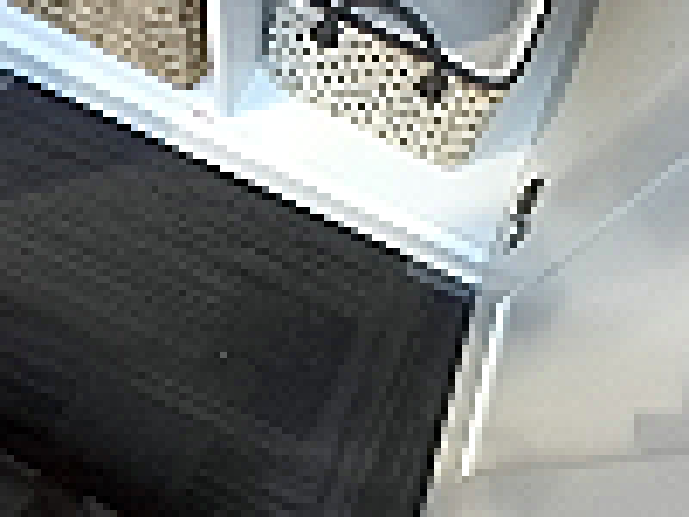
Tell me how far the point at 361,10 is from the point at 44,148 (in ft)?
1.564

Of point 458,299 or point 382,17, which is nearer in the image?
point 382,17

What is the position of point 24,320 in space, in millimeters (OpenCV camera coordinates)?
(-394, 77, 766)

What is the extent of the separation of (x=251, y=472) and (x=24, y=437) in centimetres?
26.6

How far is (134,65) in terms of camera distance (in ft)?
2.662

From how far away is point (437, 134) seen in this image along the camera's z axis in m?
0.770

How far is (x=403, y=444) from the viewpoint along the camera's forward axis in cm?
77.7

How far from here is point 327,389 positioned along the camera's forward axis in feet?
2.584

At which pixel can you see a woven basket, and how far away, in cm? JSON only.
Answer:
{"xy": [99, 10], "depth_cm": 73.2}

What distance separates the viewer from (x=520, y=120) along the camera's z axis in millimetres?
882

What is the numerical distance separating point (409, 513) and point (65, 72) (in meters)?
0.734

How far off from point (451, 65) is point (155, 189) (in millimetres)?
441

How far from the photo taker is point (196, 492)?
0.724m

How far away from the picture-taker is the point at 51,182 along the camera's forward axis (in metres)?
0.834

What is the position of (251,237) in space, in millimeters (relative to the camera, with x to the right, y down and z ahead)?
(-127, -28, 847)

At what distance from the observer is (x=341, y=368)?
0.800 metres
